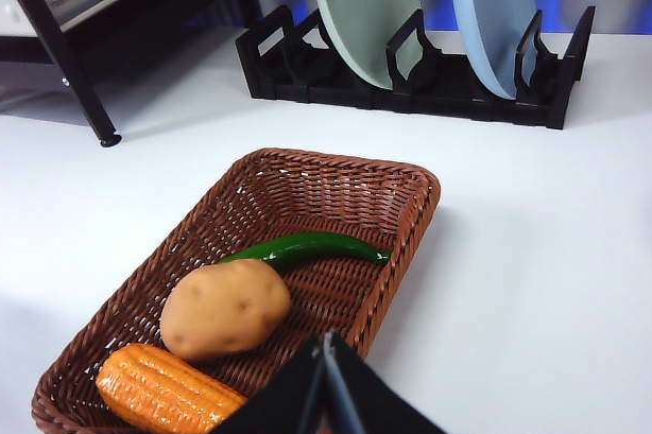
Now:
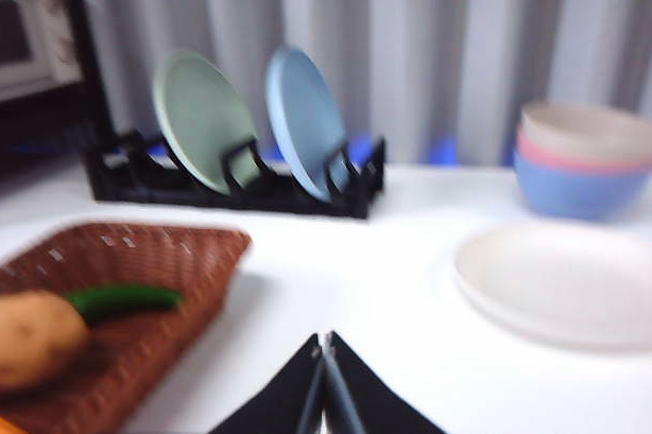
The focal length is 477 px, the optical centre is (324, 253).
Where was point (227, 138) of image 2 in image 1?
[391, 20]
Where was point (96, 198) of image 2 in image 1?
[253, 96]
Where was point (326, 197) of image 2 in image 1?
[511, 96]
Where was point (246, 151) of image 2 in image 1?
[413, 32]
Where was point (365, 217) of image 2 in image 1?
[563, 124]
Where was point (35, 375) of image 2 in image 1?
[253, 342]
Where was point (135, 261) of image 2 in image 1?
[313, 194]
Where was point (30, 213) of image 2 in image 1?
[193, 113]
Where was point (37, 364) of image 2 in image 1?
[254, 334]
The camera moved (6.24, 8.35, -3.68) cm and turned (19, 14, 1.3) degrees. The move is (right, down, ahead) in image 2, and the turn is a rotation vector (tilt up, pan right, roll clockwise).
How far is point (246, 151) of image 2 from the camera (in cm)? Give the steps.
Same point in image 1: (413, 32)
Lens distortion: small
Without the rotation = (413, 32) rotated by (-19, -14, -1.3) degrees = (289, 206)
Shift in y = 206 − 151 = 55 px
Pixels from centre = 206 − 253 = -47 px
Depth = (focal length × move down − pixels from centre × move ahead) / shift = (477 × 8.35 − (-47) × (-3.68)) / 55 = (3982.95 − 172.96) / 55 = 3809.99 / 55 = 69.3 cm
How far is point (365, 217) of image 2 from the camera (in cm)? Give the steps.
Same point in image 1: (563, 124)
Lens distortion: small
Without the rotation = (563, 124) rotated by (-19, -14, -1.3) degrees = (424, 286)
Shift in y = 286 − 217 = 69 px
Pixels from centre = 286 − 253 = 33 px
Depth = (focal length × move down − pixels from centre × move ahead) / shift = (477 × 8.35 − 33 × (-3.68)) / 69 = (3982.95 − (-121.44)) / 69 = 4104.39 / 69 = 59.5 cm
